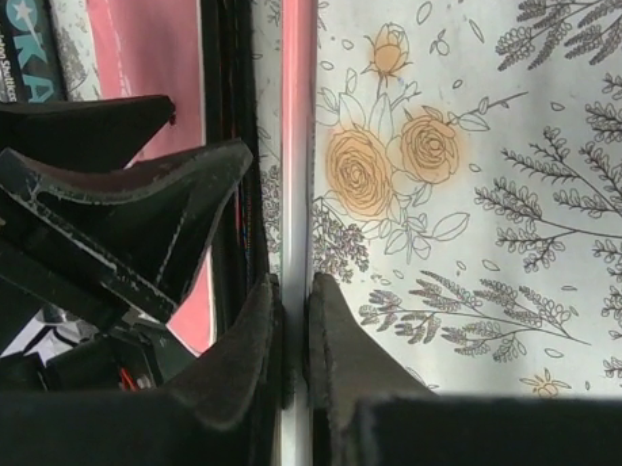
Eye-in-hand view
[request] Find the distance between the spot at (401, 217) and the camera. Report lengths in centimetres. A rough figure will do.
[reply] 24 cm
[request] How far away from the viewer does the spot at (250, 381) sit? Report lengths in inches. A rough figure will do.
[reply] 3 in
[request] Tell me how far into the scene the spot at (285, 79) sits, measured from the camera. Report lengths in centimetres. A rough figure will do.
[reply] 11 cm
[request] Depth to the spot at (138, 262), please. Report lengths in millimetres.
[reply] 231 mm
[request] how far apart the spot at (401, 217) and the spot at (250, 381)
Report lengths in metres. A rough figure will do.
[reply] 0.17 m
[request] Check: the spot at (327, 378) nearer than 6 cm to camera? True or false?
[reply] false
